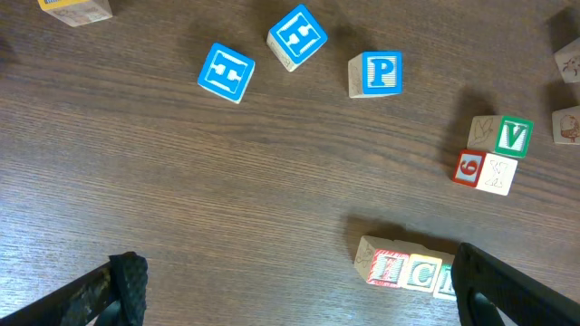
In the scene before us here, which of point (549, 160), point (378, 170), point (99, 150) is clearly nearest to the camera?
point (99, 150)

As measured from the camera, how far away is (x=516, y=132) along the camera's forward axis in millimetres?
234

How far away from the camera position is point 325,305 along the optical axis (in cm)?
26.5

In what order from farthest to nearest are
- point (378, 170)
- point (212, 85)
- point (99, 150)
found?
point (378, 170) → point (99, 150) → point (212, 85)

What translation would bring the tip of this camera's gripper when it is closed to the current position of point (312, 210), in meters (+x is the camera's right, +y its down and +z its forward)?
(0.020, 0.006, 0.156)

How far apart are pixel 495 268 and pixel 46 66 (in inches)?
11.12

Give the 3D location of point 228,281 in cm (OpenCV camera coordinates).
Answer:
(-5.2, 10.0, 24.9)

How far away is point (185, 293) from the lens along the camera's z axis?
245 millimetres

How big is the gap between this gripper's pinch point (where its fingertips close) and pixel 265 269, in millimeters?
169

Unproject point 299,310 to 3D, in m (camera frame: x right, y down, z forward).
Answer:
(0.008, 0.131, 0.262)

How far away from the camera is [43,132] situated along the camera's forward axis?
215 millimetres

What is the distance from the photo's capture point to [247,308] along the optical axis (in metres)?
0.255

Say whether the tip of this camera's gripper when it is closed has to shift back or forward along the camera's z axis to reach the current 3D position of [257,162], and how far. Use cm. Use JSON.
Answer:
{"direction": "forward", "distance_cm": 14.5}

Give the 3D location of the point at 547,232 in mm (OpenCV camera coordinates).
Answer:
(254, 68, 288)

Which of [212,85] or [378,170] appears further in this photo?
[378,170]

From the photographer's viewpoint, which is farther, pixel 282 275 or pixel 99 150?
pixel 282 275

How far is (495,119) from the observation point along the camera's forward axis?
0.777ft

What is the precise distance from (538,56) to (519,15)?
1.61 inches

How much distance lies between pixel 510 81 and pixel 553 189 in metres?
0.116

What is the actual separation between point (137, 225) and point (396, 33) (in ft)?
0.858

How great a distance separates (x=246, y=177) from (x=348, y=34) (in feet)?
0.466

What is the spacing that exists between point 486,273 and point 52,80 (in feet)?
0.908

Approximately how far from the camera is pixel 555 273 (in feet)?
0.969

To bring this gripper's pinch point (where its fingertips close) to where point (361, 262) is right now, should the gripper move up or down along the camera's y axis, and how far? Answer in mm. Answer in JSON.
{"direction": "down", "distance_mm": 51}

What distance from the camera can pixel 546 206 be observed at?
28.4 centimetres

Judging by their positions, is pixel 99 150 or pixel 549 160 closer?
pixel 99 150

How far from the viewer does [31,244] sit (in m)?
0.224
